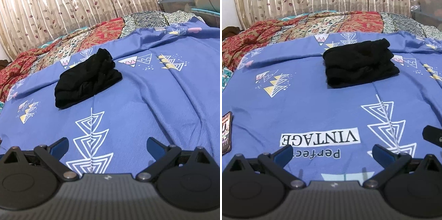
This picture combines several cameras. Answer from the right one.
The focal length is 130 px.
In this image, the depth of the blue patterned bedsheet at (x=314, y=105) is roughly 32.3 centimeters.
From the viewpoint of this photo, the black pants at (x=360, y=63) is 34.7 centimeters away.
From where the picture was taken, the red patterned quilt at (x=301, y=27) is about 65.7 centimeters away.
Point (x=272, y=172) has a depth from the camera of 6.6 centimeters.
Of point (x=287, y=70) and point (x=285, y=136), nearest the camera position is point (x=285, y=136).
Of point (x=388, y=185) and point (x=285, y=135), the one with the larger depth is point (x=285, y=135).
